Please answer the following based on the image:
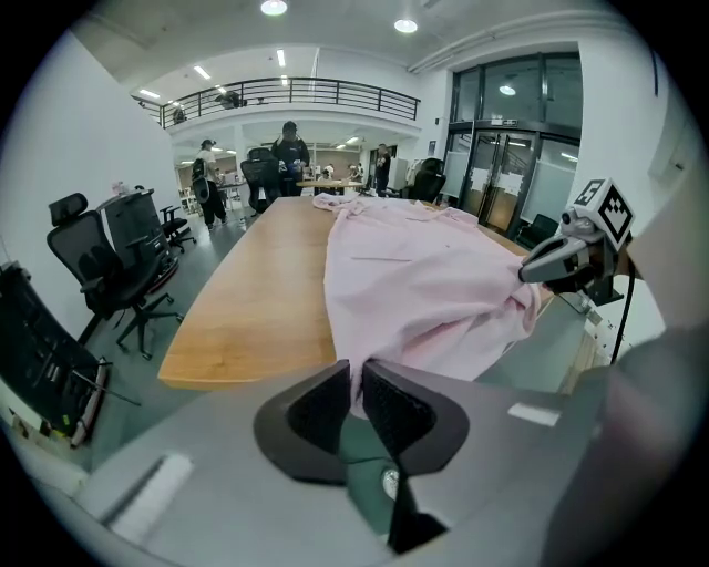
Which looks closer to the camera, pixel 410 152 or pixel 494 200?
pixel 494 200

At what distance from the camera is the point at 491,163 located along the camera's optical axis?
8.829 ft

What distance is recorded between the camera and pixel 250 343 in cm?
15.1

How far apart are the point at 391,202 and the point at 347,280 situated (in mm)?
701

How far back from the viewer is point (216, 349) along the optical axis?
13.8cm

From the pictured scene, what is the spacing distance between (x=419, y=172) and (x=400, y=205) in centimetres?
113.9

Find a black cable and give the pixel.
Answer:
(623, 322)

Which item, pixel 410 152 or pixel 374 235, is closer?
pixel 374 235

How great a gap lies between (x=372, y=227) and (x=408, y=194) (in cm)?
160.3

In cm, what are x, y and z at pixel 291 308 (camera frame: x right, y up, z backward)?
(-7.4, -3.5, -19.7)

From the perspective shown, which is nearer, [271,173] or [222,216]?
[271,173]

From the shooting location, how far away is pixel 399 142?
526.7cm

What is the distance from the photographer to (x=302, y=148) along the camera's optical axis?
2015 millimetres

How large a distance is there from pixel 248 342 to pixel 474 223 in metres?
0.828

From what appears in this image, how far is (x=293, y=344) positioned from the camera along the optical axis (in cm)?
15.6

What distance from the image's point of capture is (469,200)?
140.66 inches

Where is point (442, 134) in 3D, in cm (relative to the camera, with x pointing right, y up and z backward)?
(254.9, 412.6, -347.1)

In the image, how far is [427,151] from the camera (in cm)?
412.9
